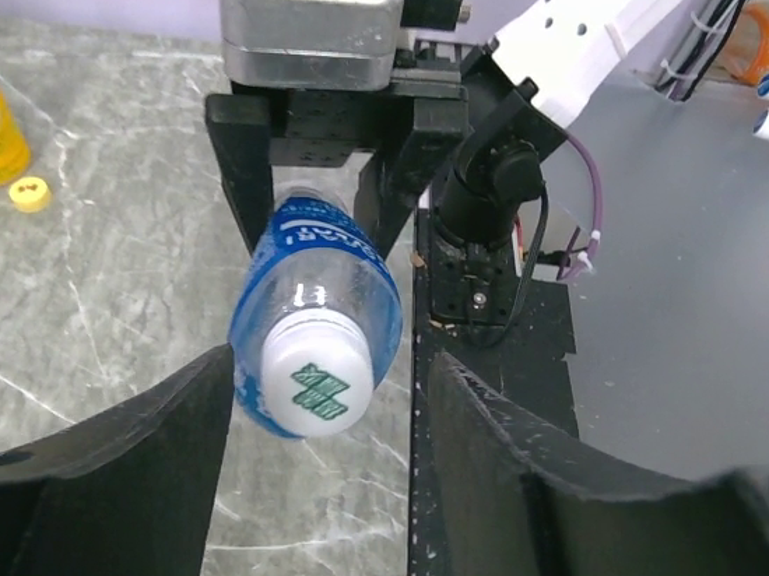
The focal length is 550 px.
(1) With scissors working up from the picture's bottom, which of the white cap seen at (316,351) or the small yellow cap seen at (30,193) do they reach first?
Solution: the white cap
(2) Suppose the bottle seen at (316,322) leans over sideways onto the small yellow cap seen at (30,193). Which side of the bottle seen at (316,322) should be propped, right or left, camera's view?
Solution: left
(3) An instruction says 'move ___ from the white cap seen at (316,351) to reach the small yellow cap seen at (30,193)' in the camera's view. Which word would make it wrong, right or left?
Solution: right
